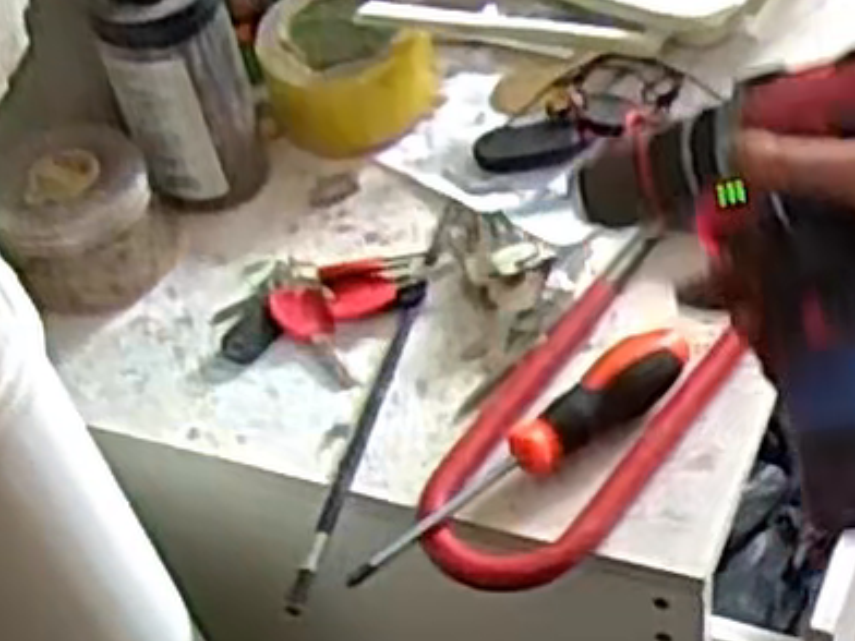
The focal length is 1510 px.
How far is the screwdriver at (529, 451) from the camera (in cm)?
70.7
